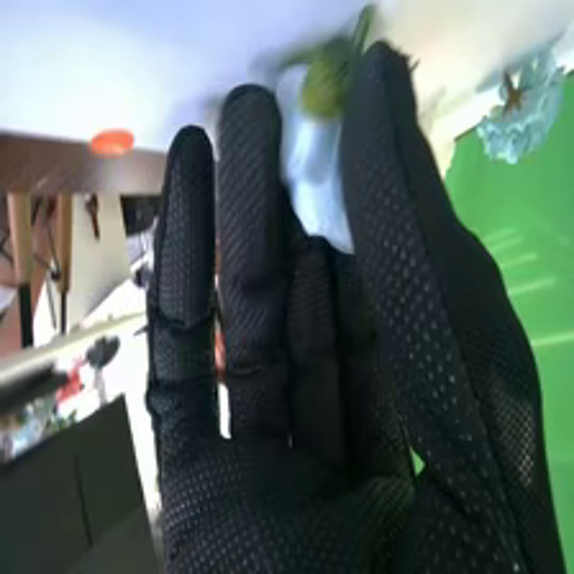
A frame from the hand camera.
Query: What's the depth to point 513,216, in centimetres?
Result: I'd say 99.5 cm.
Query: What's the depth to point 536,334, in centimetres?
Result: I'd say 99.7 cm.
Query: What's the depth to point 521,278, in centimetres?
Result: I'd say 100.4 cm.
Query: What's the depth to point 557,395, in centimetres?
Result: I'd say 98.0 cm.
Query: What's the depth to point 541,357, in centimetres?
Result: I'd say 99.5 cm.
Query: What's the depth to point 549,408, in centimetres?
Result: I'd say 99.6 cm.
